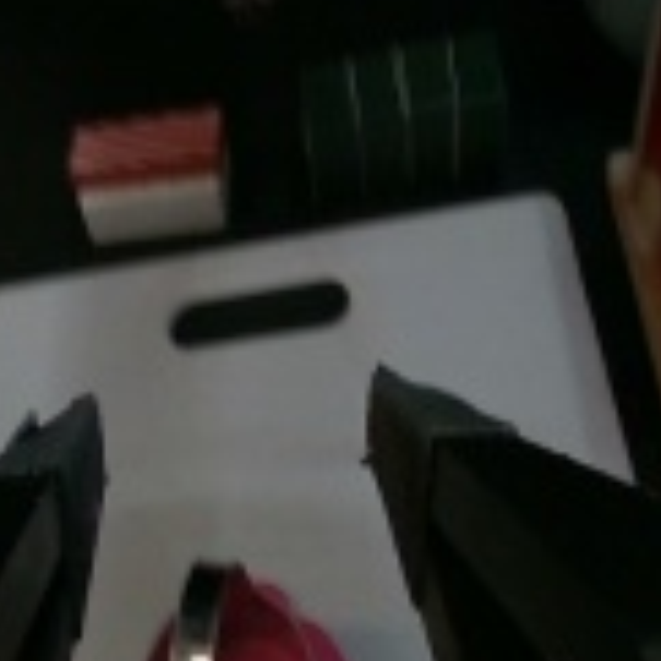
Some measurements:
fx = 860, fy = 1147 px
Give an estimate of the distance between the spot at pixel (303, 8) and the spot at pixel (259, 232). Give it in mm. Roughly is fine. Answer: 132
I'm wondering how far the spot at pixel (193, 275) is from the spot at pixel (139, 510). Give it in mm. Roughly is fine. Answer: 95
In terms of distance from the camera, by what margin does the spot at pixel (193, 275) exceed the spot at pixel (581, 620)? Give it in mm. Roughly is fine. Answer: 309
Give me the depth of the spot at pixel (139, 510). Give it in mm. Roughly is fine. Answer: 337
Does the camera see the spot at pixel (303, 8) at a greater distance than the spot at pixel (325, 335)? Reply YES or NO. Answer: YES
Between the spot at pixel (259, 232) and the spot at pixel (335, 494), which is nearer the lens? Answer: spot at pixel (335, 494)
